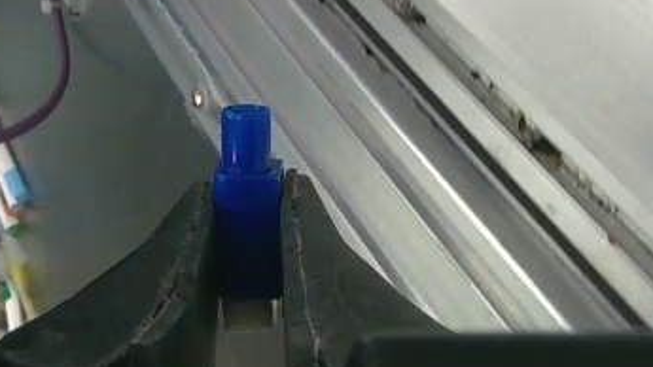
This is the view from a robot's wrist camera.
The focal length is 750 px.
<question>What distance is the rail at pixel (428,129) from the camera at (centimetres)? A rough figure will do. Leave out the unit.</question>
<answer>24</answer>
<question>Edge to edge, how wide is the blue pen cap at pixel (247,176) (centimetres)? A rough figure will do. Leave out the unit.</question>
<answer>1</answer>
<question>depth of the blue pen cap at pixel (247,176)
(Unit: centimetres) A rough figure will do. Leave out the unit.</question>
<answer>13</answer>
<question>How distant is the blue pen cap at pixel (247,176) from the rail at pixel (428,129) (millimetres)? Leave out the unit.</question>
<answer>120</answer>
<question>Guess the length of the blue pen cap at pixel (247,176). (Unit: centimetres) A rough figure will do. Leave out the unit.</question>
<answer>3</answer>
